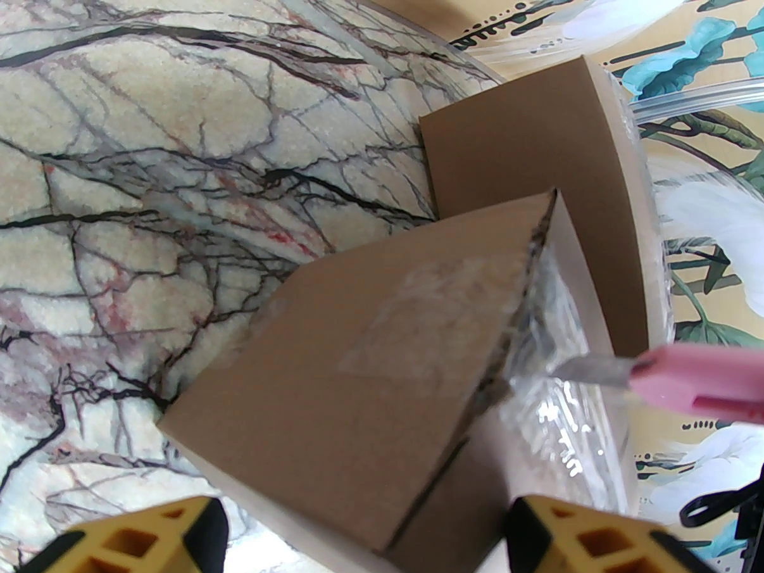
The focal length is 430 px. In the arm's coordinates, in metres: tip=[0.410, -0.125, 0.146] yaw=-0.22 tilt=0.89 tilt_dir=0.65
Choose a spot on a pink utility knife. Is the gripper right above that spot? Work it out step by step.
Pink utility knife: at (701, 395)
Going straight down, the gripper lands at: (345, 506)
Error right in the picture ≈ 0.035 m
Error up in the picture ≈ 0.023 m
Picture right, in the arm's axes = (cos(yaw), sin(yaw)) = (cos(-0.22), sin(-0.22)) = (0.976, -0.218)
Picture up, in the arm's axes = (-sin(yaw), cos(yaw)) = (0.218, 0.976)
Move = error right × picture right + error up × picture up = 0.035 × (0.976, -0.218) + 0.023 × (0.218, 0.976) = (0.039, 0.015) m
New position = tip + move = (0.410, -0.125) + (0.039, 0.015) = (0.449, -0.110) m
Distance to move = √(0.039² + 0.015²) = 0.042 m
Lined up (within 0.02 m)? 0.042 ≥ 0.02, so no
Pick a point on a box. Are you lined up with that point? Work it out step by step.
Box: at (333, 424)
Going straight down, the gripper lands at: (345, 506)
Error right in the picture ≈ 0.005 m (as if seen from straight overhead; perspective puts the point's pixel left of the landing spot)
Error up in the picture ≈ 0.019 m
Picture right, in the arm's axes = (cos(yaw), sin(yaw)) = (cos(-0.22), sin(-0.22)) = (0.976, -0.218)
Picture up, in the arm's axes = (-sin(yaw), cos(yaw)) = (0.218, 0.976)
Move = error right × picture right + error up × picture up = 0.005 × (0.976, -0.218) + 0.019 × (0.218, 0.976) = (0.009, 0.017) m
New position = tip + move = (0.410, -0.125) + (0.009, 0.017) = (0.419, -0.108) m
Distance to move = √(0.009² + 0.017²) = 0.019 m
Lined up (within 0.02 m)? 0.019 < 0.02, so yes
